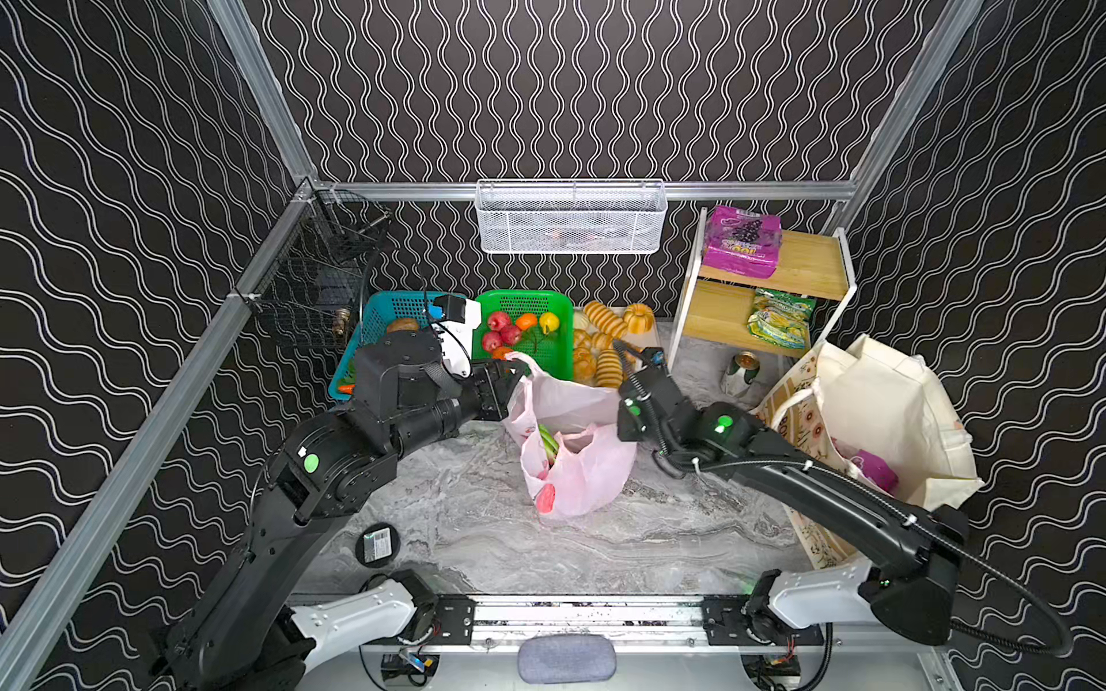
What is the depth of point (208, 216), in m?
0.671
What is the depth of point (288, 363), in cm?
88.9
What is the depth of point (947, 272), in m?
0.727
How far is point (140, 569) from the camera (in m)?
0.562
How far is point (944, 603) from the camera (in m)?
0.392
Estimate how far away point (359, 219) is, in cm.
102.8
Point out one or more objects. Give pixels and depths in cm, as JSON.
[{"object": "yellow lemon", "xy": [548, 322], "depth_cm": 115.9}, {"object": "grey padded cushion", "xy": [541, 656], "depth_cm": 70.3}, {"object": "braided pale bread", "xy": [583, 341], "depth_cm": 113.1}, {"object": "green apple tea snack bag", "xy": [781, 318], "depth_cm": 97.4}, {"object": "yellow pumpkin shaped bread", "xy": [639, 318], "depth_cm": 117.9}, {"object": "metal base rail", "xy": [716, 623], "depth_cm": 75.1}]
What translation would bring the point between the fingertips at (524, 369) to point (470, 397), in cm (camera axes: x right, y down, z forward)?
-5.2, 2.9, -9.8
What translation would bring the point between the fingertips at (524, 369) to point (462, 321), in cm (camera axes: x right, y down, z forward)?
-6.4, -5.6, -8.4
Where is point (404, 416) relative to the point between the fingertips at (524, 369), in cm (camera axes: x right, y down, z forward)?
-10.0, 4.2, -17.0
